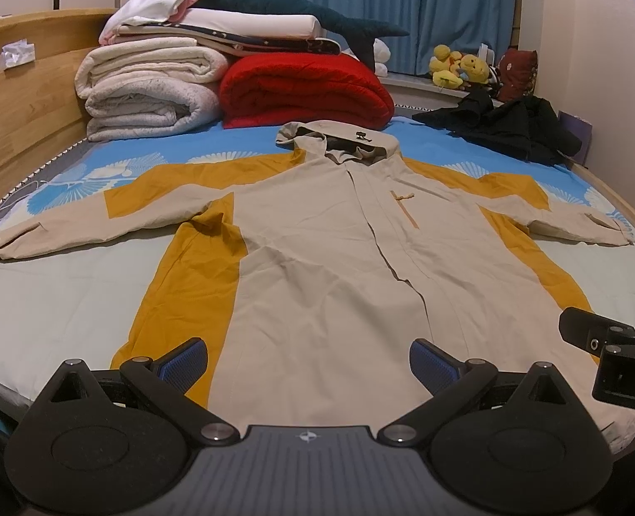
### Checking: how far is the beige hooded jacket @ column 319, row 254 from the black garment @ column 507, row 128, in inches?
42.4

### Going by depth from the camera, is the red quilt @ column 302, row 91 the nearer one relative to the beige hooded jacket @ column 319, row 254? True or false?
False

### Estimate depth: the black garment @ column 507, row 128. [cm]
98.9

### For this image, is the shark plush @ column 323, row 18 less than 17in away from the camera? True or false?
False

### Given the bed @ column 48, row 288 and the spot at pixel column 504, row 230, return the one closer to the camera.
bed @ column 48, row 288

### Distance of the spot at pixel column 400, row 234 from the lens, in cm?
47.4

